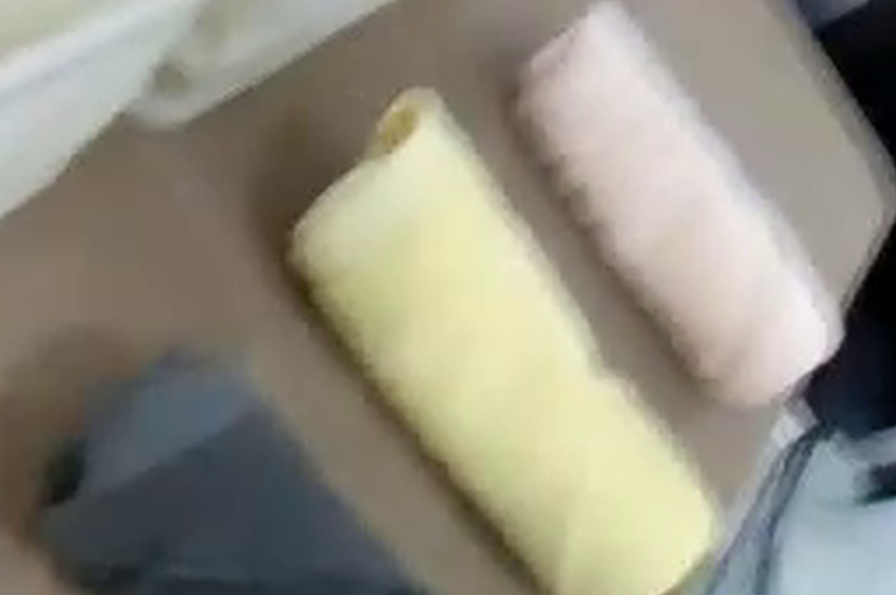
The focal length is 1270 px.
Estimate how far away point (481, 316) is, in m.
0.480
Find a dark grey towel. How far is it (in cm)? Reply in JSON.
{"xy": [190, 516], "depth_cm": 36.3}
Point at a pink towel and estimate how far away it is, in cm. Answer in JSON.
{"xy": [698, 243], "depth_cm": 62.2}
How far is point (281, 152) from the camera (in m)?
0.525
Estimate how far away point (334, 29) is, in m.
0.556
